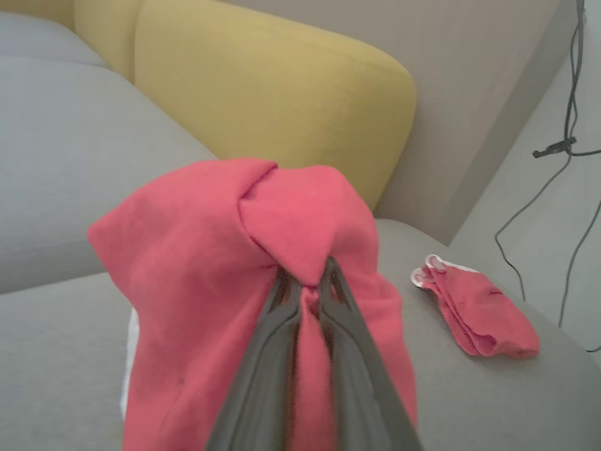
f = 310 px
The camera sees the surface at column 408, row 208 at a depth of 81.8 cm.
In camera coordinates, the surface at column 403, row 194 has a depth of 82.3 cm.
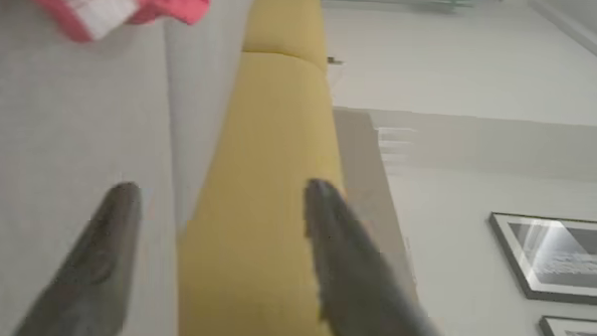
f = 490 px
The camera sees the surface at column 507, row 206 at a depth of 216.9 cm.
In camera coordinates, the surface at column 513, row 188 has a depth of 228.8 cm.
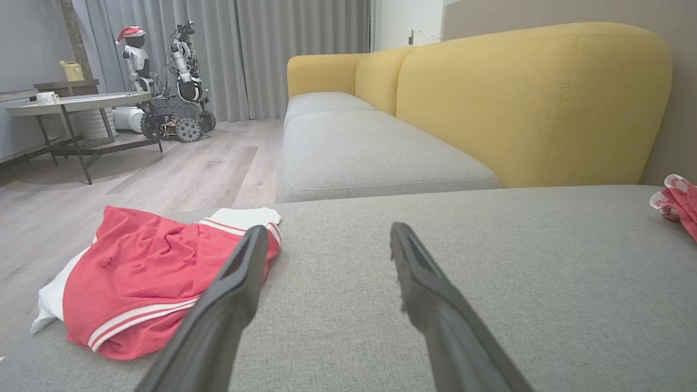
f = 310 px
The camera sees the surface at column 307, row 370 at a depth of 24.4 cm.
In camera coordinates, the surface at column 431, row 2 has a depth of 196.6 cm.
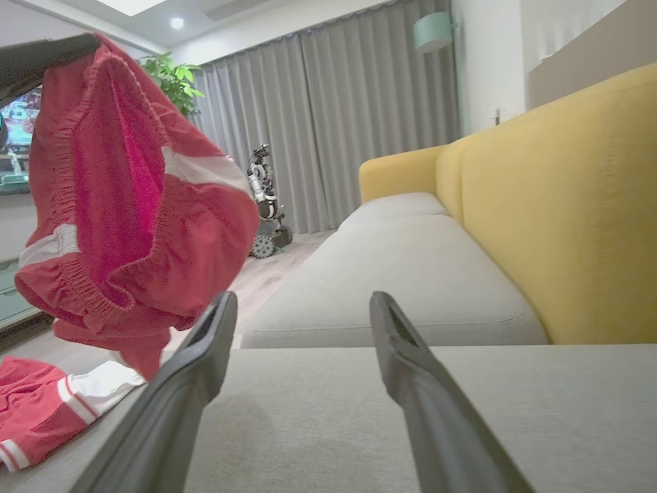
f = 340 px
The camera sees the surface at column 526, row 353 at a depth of 39.2 cm.
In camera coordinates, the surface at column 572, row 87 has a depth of 120.7 cm.
